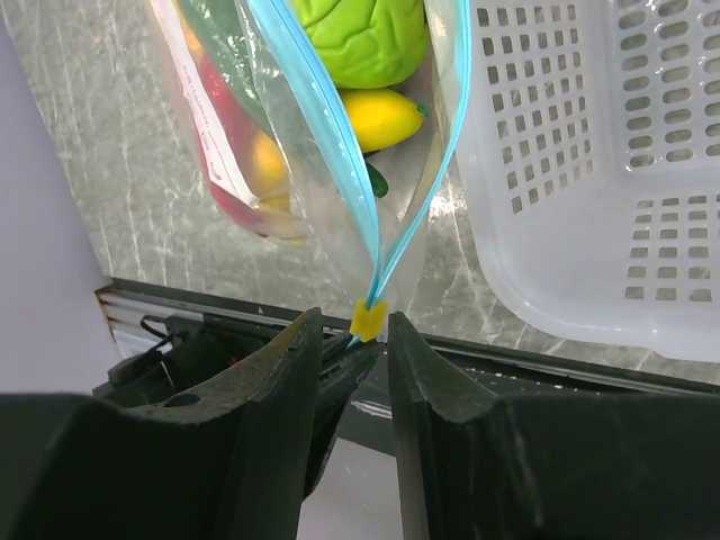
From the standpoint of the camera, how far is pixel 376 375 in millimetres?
401

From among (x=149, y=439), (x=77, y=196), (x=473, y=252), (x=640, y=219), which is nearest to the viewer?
(x=149, y=439)

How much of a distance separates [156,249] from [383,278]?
0.48m

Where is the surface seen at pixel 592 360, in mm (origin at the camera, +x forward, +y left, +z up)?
(285, -145, -60)

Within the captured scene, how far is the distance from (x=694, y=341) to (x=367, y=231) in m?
0.12

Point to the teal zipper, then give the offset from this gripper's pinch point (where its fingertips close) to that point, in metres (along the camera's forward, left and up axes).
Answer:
(334, 127), offset (-0.010, 0.005, 0.063)

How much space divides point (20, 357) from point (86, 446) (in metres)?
0.76

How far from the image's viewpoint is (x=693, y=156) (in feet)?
0.69

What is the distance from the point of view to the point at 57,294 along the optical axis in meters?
0.65

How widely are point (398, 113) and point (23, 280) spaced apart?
65.4 centimetres

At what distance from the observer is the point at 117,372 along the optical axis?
0.43 m

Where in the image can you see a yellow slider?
[369, 318]

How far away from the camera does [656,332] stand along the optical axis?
6.14 inches

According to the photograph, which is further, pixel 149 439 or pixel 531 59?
pixel 531 59

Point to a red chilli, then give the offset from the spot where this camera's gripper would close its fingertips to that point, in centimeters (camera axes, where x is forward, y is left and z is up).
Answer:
(216, 95), offset (3.6, 5.9, 9.1)

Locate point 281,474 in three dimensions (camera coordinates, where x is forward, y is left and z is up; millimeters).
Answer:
(93, 18, -44)

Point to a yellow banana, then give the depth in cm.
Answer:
[384, 116], 19.4 cm

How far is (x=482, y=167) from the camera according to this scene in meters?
0.17

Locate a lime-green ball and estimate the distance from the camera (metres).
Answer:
[360, 39], 0.168 metres

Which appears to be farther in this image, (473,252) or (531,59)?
(473,252)

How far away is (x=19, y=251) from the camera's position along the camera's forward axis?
60.4 cm

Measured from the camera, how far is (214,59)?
0.17 m
